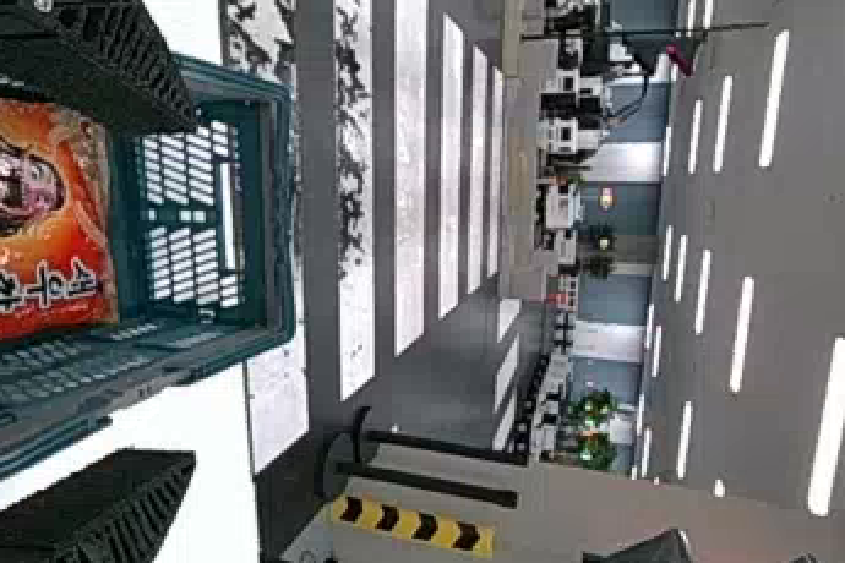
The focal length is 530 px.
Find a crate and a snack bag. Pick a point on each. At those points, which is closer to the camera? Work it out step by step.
Crate: at (199, 221), depth ~ 44.9 cm
Snack bag: at (35, 277), depth ~ 34.7 cm
Depths: 34.7 < 44.9
Closer: snack bag
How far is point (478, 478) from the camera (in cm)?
298.0
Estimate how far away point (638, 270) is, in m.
13.686
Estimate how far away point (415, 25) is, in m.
3.200
